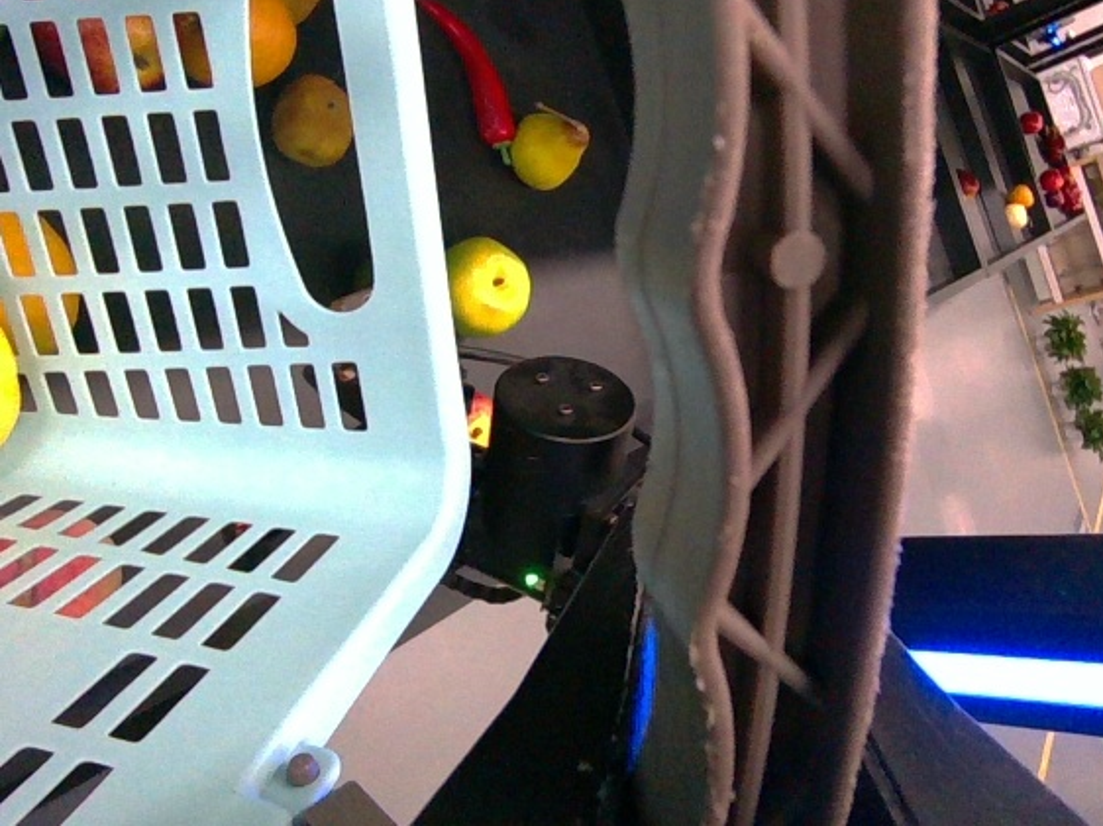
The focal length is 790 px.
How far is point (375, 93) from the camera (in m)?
0.222
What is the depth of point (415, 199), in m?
0.234
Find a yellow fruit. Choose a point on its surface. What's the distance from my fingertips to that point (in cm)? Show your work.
Where the fingertips would meet: pixel (696, 528), depth ≈ 10.2 cm
Yellow fruit: pixel (487, 287), depth ≈ 60.5 cm
Forward = object depth − fingertip depth = 60.5 − 10.2 = 50.3 cm
Right of the fingertips ≈ -11.7 cm
Down from the fingertips ≈ -8.0 cm
Distance = √(forward² + right² + down²) = √(50.3² + (-11.7)² + (-8.0)²) = 52.3 cm
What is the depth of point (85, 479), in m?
0.270
